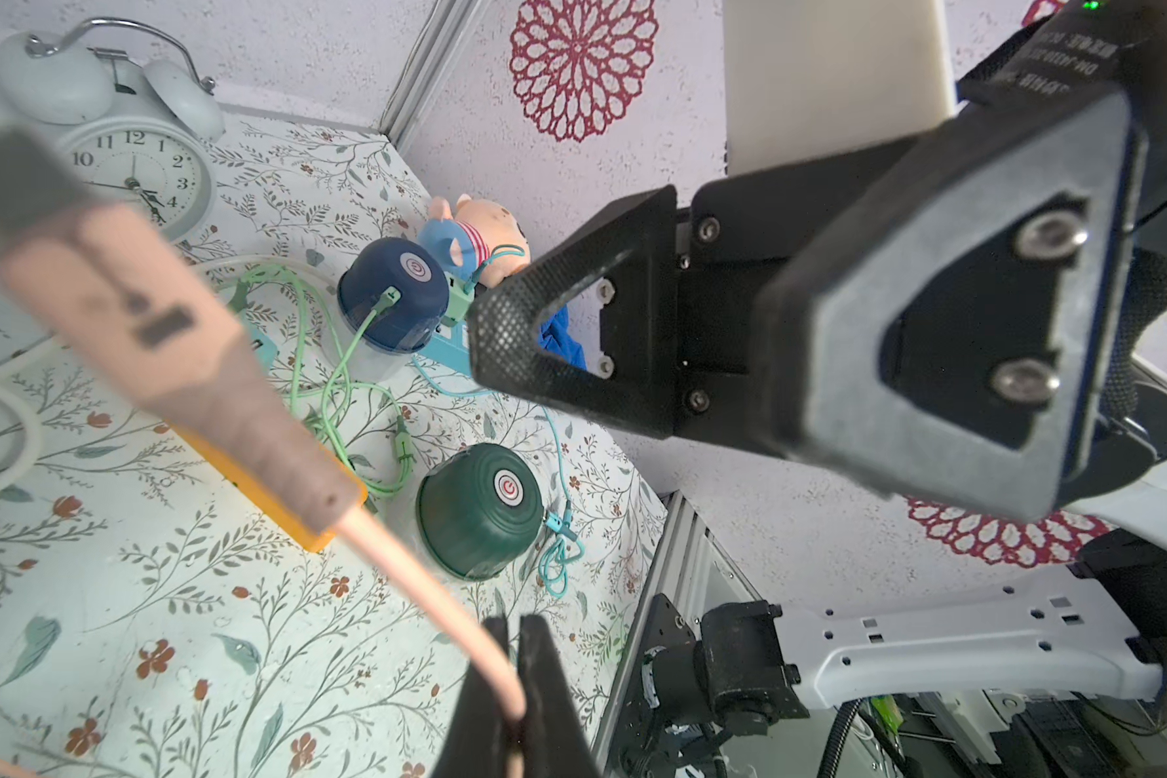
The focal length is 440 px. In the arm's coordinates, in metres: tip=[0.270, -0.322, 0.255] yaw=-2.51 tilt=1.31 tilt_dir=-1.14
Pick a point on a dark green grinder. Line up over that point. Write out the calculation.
Dark green grinder: at (478, 501)
Where the gripper would land: (242, 761)
Gap right in the picture ≈ 0.070 m
Gap up in the picture ≈ 0.125 m
Picture right, in the arm's axes = (cos(yaw), sin(yaw)) = (cos(-2.51), sin(-2.51)) = (-0.807, -0.590)
Picture up, in the arm's axes = (-sin(yaw), cos(yaw)) = (0.590, -0.807)
Move = gap right × picture right + gap up × picture up = 0.070 × (-0.807, -0.590) + 0.125 × (0.590, -0.807) = (0.017, -0.142) m
Target = tip + move = (0.270, -0.322) + (0.017, -0.142) = (0.287, -0.464) m
Distance to move = √(0.017² + (-0.142)²) = 0.143 m
Already lined up (within 0.02 m)? 0.143 ≥ 0.02, so no
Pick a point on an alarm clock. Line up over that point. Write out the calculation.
Alarm clock: at (129, 121)
Where the gripper would land: (242, 761)
Gap right in the picture ≈ -0.195 m
Gap up in the picture ≈ 0.252 m
Picture right, in the arm's axes = (cos(yaw), sin(yaw)) = (cos(-2.51), sin(-2.51)) = (-0.807, -0.590)
Picture up, in the arm's axes = (-sin(yaw), cos(yaw)) = (0.590, -0.807)
Move = gap right × picture right + gap up × picture up = -0.195 × (-0.807, -0.590) + 0.252 × (0.590, -0.807) = (0.306, -0.088) m
Target = tip + move = (0.270, -0.322) + (0.306, -0.088) = (0.576, -0.410) m
Distance to move = √(0.306² + (-0.088)²) = 0.318 m
Already lined up (within 0.02 m)? 0.318 ≥ 0.02, so no
